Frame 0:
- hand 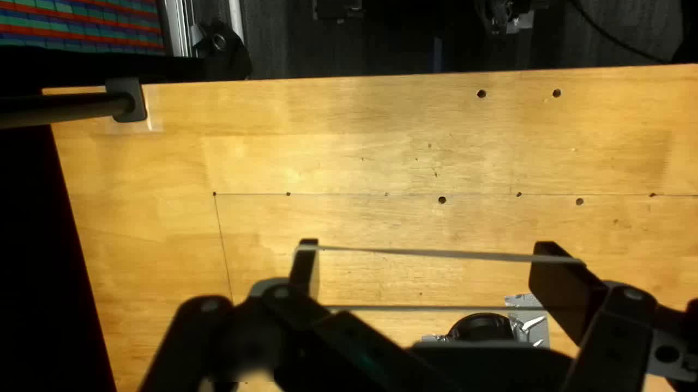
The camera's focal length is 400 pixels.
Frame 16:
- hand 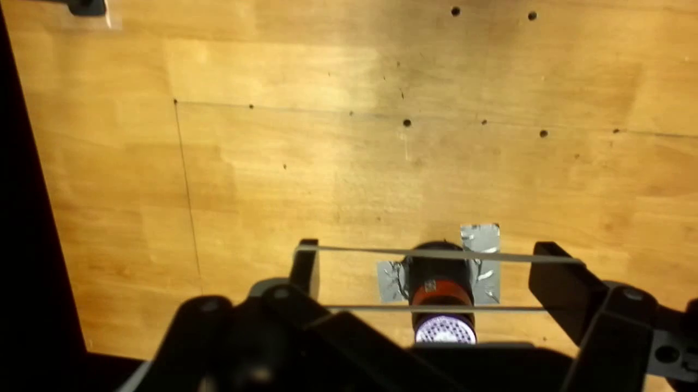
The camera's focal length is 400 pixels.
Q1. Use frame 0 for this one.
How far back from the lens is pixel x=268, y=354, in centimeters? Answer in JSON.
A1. {"answer_cm": 11.5}

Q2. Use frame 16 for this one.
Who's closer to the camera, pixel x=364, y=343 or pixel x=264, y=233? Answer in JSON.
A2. {"answer": "pixel x=364, y=343"}

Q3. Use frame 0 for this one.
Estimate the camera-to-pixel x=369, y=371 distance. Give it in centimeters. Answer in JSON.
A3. {"answer_cm": 7.9}

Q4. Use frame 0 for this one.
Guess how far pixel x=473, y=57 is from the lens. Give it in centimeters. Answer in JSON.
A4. {"answer_cm": 121.5}

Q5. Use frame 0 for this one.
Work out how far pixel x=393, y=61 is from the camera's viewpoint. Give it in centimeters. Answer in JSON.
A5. {"answer_cm": 125.2}

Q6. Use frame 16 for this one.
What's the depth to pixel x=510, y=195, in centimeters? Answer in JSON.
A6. {"answer_cm": 51.6}

